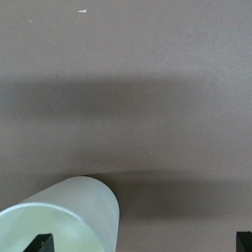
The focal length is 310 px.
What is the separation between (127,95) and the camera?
23.2cm

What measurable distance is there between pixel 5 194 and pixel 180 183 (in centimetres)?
13.9

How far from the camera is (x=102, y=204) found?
204 millimetres

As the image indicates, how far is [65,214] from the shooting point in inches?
9.82

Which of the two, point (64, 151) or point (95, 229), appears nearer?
point (95, 229)

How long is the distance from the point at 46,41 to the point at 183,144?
127mm

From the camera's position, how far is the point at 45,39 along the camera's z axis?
236 millimetres

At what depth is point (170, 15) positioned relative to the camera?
21.9 cm

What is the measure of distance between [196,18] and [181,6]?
14 millimetres

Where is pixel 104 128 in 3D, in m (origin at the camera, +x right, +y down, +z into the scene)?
(-0.015, 0.002, 0.238)

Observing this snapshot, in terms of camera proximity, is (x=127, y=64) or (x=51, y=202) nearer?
(x=51, y=202)

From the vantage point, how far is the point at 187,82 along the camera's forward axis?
0.223 meters

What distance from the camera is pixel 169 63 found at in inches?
8.80

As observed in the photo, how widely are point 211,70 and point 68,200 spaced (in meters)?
0.131

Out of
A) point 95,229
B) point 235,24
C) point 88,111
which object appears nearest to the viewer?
point 95,229

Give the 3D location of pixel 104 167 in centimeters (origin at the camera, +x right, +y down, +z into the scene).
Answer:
(-1.6, 3.2, 24.2)

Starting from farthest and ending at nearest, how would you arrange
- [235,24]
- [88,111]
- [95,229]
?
[88,111] > [235,24] > [95,229]

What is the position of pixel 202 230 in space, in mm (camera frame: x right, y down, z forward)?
(60, 82, 236)

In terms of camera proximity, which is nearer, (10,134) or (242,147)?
(242,147)

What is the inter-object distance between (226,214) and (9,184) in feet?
0.564

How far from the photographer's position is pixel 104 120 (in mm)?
237

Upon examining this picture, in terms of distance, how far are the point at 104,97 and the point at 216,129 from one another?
0.087 meters

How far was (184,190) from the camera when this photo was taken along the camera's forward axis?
23.4cm
